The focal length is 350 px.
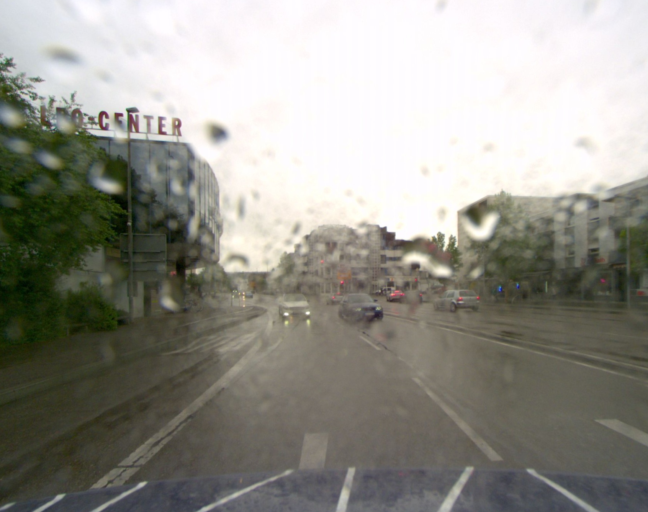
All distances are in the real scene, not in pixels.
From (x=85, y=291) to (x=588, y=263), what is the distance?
3624cm

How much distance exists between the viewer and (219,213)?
3180 cm

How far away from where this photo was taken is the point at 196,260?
37.8 meters

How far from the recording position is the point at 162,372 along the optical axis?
25.9 ft

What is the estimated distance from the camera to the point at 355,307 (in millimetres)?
17495

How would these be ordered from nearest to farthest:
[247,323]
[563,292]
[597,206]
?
[247,323] → [597,206] → [563,292]

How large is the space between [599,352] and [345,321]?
1242 centimetres

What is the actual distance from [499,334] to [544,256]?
30601mm

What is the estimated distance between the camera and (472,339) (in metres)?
10.4

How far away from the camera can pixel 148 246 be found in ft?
72.3

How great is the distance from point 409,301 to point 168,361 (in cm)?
3029

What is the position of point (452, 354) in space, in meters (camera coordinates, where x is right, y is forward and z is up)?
(3.20, 8.13, -2.44)

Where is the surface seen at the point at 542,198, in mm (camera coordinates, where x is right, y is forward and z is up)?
(31866, 49242, 8170)

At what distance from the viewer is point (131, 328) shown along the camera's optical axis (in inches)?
729

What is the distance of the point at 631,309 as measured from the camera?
1726cm

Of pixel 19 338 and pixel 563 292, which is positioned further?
pixel 563 292

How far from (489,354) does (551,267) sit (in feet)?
101

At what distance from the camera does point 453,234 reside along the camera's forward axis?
47.5m

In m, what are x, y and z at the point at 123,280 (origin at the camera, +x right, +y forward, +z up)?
(-11.66, 21.59, -1.59)

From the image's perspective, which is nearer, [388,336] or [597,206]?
[388,336]

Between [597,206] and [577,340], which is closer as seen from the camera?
[577,340]

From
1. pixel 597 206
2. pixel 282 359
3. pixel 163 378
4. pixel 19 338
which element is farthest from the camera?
pixel 597 206

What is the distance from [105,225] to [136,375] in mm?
6570
